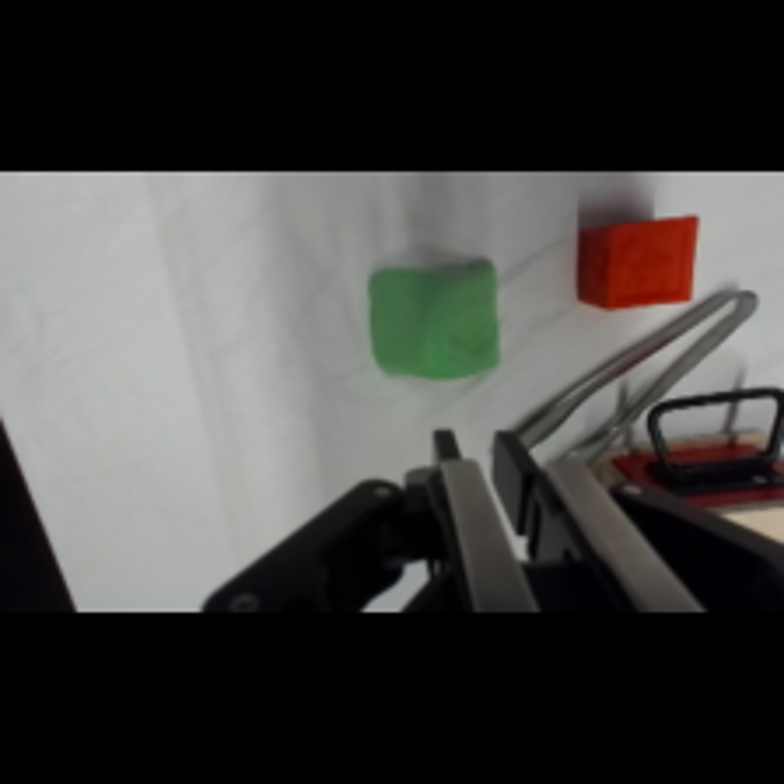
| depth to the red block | 28.2 centimeters |
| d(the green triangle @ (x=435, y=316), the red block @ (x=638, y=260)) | 13.9 centimeters |
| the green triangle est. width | 9.7 centimeters |
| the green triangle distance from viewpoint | 29.4 centimeters |
